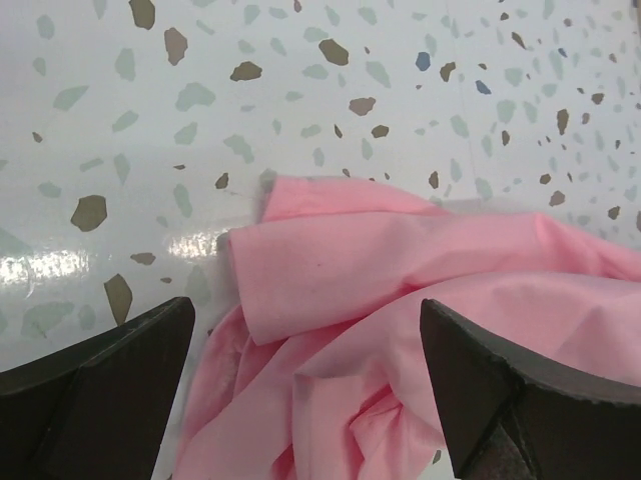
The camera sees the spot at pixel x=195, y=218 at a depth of 0.210 metres.
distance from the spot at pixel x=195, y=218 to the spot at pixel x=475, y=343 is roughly 0.160 metres
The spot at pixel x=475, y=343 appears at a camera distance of 0.098 metres.
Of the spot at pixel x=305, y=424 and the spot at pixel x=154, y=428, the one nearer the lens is the spot at pixel x=154, y=428.
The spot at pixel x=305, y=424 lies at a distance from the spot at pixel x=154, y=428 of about 0.084 metres.
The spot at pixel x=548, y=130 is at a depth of 0.328 metres.
